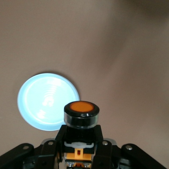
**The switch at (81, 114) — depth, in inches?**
about 5.0 inches

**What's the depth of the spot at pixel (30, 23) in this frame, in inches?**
about 15.2 inches

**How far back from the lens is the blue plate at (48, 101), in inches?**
about 16.9 inches

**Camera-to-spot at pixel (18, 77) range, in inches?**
about 16.5 inches

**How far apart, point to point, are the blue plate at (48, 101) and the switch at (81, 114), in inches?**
about 12.6 inches

